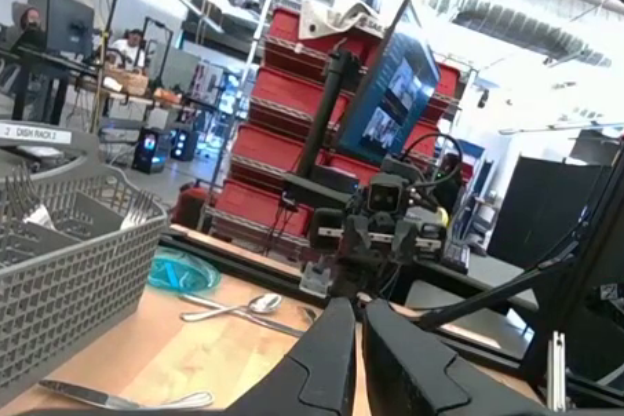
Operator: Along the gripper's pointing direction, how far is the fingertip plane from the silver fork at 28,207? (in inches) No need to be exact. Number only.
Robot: 12
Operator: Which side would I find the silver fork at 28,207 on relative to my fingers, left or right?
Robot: left
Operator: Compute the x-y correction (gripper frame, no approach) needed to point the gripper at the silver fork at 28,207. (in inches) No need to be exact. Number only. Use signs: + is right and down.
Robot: -11, 2
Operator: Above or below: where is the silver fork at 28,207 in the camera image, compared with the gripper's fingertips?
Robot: above
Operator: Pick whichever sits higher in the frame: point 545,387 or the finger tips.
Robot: the finger tips
